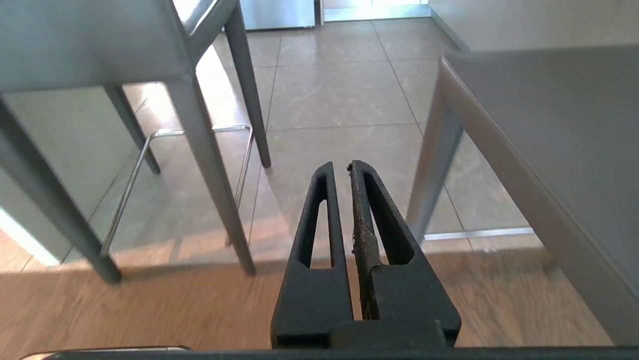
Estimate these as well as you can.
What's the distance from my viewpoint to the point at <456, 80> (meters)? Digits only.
0.353
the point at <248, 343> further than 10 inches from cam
Yep.
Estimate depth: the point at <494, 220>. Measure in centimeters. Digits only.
88.4
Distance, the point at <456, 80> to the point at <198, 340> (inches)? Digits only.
27.6
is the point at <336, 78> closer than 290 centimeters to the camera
Yep.
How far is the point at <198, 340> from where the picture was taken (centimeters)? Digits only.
69.2
